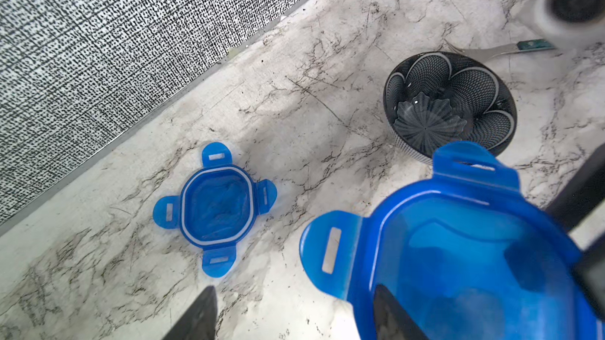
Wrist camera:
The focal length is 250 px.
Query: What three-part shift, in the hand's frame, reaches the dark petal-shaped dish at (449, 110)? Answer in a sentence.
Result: The hand-frame displacement from the fingertips to the dark petal-shaped dish at (449, 110) is 164 millimeters right, 11 millimeters up and 186 millimeters forward.
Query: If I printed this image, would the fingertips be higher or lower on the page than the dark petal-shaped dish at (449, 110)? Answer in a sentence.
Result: In the image, the fingertips appear lower than the dark petal-shaped dish at (449, 110).
